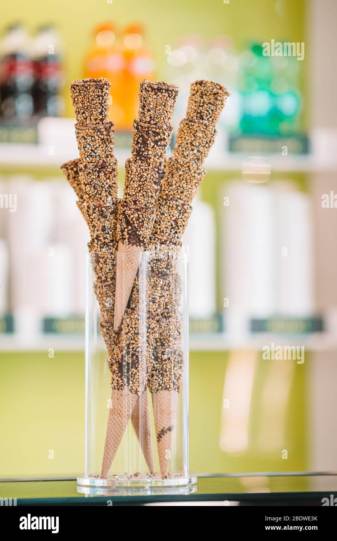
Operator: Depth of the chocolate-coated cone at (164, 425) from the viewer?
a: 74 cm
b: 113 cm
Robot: b: 113 cm
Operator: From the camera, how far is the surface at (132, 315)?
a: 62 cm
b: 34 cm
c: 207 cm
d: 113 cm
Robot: d: 113 cm
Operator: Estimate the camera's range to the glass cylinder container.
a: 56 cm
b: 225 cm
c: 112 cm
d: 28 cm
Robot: c: 112 cm
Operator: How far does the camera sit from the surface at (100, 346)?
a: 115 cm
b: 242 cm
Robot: a: 115 cm
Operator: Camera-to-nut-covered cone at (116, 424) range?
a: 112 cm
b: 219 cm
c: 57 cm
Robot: a: 112 cm
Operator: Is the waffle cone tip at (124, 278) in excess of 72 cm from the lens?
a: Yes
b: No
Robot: a: Yes
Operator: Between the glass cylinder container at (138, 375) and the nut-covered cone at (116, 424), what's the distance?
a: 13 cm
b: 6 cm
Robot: b: 6 cm
